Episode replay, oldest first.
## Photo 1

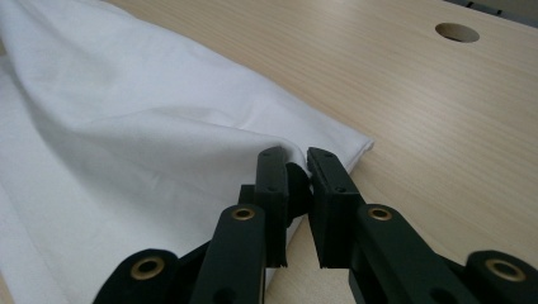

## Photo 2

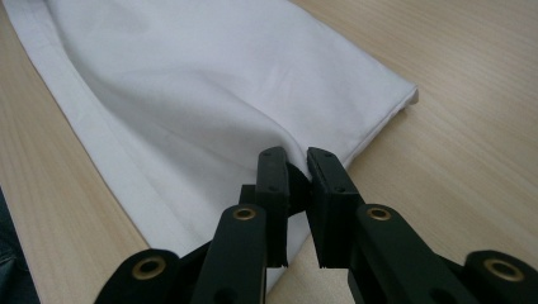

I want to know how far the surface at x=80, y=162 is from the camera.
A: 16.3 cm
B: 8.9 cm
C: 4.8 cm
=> A
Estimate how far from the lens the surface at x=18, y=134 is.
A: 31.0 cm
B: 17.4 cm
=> B
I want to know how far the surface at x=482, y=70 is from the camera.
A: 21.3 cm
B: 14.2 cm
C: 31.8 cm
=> A
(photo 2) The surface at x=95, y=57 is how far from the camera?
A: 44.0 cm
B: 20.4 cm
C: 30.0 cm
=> B
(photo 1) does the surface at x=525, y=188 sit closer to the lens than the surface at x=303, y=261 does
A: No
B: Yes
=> A
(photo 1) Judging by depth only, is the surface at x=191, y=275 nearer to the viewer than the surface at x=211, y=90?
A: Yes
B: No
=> A
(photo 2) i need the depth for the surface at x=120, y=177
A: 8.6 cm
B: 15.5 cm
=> B
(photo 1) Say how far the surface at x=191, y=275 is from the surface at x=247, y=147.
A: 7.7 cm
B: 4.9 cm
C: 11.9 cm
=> A
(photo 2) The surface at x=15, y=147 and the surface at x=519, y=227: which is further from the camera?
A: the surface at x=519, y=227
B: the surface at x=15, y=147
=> B
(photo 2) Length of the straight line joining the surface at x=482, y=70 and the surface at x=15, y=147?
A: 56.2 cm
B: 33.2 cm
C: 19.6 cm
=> B
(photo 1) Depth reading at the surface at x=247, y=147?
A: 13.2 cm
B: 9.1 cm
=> A
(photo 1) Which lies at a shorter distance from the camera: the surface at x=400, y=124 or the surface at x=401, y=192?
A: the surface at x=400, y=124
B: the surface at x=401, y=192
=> B
